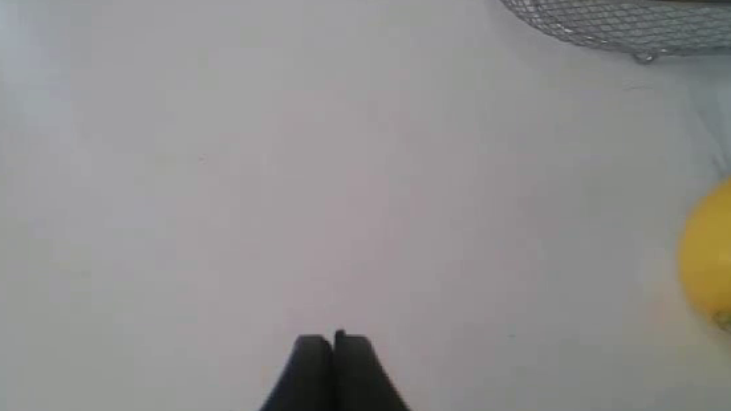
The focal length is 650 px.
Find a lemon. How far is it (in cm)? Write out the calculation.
Position in the image: (718, 252)
Edges: (713, 190), (713, 324)
Size in pixels = 324 - 190 = 134 px
True size ≈ 4.4 cm
Distance = focal length · true size / size in pixels = 650 · 4.4 / 134 = 21.3 cm
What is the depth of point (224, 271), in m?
0.269
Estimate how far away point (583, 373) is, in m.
0.223
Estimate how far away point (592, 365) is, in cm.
22.5
